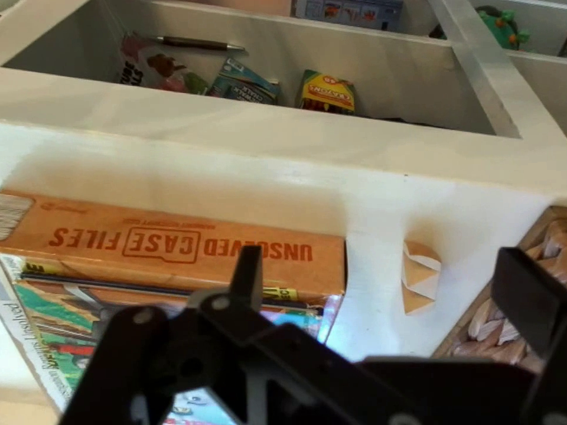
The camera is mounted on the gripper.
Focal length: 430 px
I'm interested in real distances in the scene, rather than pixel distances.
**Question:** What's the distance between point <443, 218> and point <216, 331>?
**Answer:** 23.0 centimetres

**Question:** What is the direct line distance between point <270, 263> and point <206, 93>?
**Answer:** 41.9 centimetres

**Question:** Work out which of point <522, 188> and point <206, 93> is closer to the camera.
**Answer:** point <522, 188>

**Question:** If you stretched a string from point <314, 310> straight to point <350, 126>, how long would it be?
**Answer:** 13.0 centimetres

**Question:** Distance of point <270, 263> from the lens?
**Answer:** 29.0 centimetres

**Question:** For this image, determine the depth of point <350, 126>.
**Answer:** 30.4 centimetres

